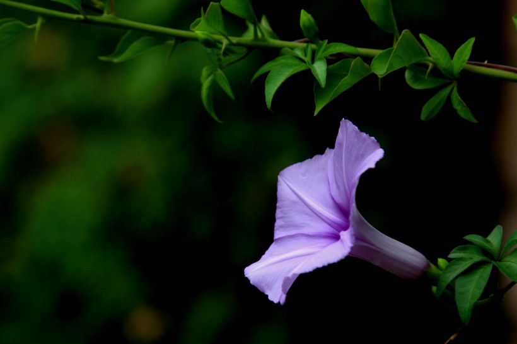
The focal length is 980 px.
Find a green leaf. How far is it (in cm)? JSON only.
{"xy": [132, 46], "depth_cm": 34.5}
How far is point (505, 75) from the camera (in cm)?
30.1
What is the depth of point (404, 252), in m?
0.326
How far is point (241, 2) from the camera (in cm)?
32.2
